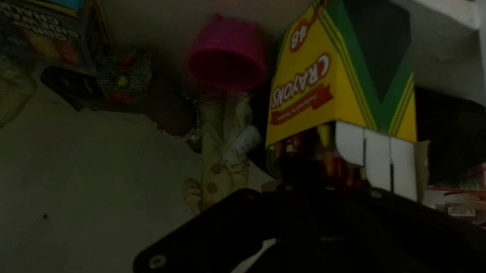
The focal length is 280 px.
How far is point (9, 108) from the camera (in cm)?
26.7
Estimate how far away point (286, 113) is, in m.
0.169
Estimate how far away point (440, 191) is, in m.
0.429
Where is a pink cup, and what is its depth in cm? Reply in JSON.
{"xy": [226, 67], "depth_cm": 21.9}
